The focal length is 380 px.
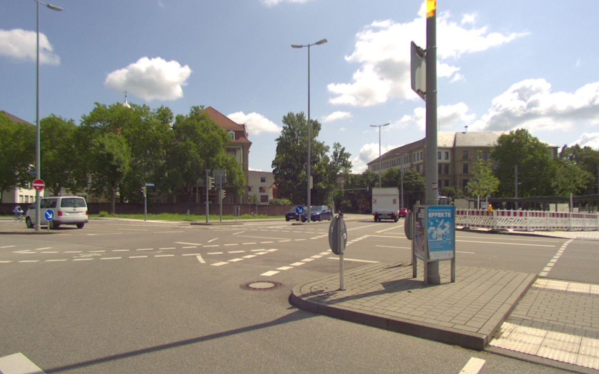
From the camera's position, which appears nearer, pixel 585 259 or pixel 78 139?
pixel 585 259

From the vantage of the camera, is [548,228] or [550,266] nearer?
[550,266]

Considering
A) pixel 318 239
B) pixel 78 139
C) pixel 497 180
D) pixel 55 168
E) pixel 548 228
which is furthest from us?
pixel 78 139

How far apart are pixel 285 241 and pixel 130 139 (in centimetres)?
5157

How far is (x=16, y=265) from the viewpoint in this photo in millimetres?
9244

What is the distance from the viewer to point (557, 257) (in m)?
9.98

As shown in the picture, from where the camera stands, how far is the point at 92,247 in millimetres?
13454

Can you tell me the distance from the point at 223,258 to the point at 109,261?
310 centimetres

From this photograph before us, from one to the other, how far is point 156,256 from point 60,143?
63.8m

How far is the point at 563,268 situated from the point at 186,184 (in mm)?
64082

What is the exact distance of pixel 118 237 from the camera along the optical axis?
56.6ft

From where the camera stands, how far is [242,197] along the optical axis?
68.1 metres

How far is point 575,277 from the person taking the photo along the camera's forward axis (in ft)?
25.1

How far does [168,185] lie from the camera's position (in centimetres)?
5994

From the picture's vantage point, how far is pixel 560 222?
21771mm

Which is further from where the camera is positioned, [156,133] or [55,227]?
[156,133]

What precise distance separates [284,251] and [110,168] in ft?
134

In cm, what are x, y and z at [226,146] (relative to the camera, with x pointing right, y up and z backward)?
(-1331, 717, -6774)

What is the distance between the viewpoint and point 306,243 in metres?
14.1

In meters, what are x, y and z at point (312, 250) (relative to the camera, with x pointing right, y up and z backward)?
(0.41, -1.99, -12.00)

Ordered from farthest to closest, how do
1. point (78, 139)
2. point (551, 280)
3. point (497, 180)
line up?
point (78, 139), point (497, 180), point (551, 280)

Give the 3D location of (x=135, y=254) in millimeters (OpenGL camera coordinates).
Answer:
(-5111, -2034, -11388)

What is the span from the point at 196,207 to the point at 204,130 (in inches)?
517
